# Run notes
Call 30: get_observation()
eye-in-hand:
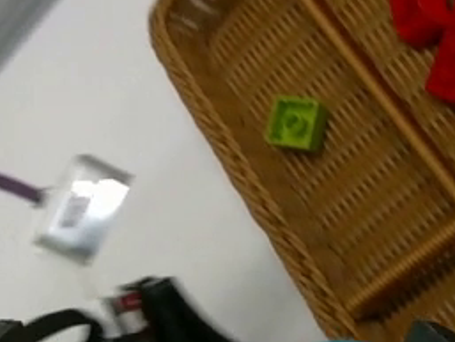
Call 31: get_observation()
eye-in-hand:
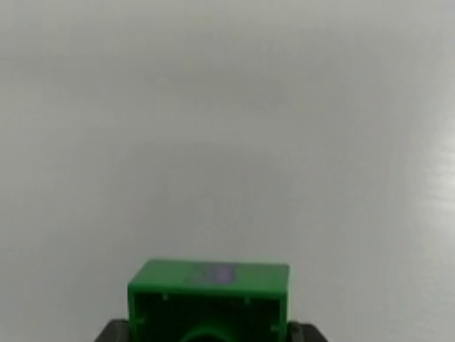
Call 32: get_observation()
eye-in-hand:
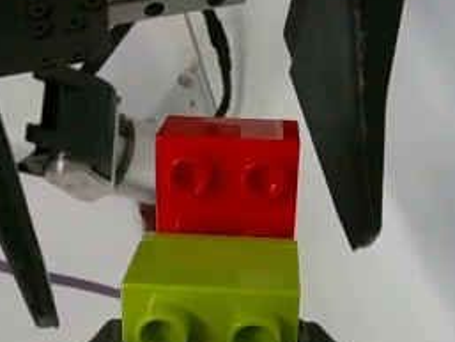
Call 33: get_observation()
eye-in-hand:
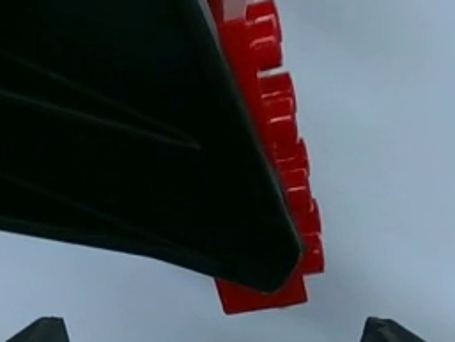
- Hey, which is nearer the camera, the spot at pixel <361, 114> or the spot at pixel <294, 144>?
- The spot at pixel <294, 144> is closer.
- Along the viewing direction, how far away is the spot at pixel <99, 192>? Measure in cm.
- I'd say 12.8 centimeters.
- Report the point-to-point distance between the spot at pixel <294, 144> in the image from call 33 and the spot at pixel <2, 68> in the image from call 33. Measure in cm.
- Around 6.5 centimeters, point to point.
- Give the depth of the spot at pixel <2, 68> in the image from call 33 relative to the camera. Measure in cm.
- Around 11.4 centimeters.
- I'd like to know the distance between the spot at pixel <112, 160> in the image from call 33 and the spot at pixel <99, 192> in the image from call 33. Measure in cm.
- Roughly 0.7 centimeters.
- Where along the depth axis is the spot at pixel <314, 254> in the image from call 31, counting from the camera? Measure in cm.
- About 26.9 centimeters.
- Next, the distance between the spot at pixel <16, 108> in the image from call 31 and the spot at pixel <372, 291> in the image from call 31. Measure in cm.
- Around 16.2 centimeters, point to point.
